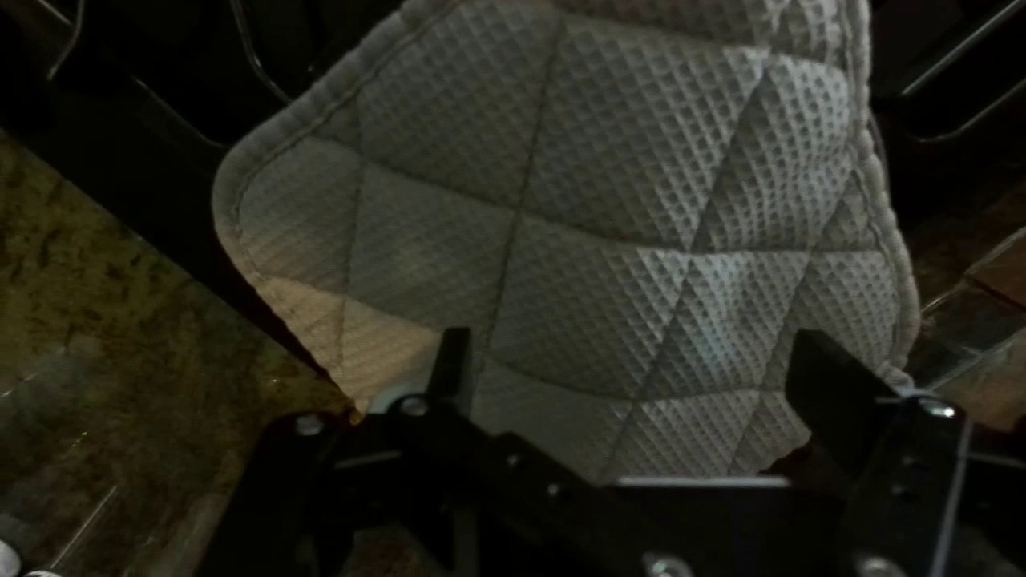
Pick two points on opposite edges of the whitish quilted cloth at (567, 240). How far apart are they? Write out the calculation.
Actual size ≈ 20.6 cm
Endpoints: (222, 240), (900, 240)
Size in the image = 900 - 222 = 678 px
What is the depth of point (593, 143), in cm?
14.8
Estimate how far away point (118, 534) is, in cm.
38.5
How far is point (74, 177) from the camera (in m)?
0.285
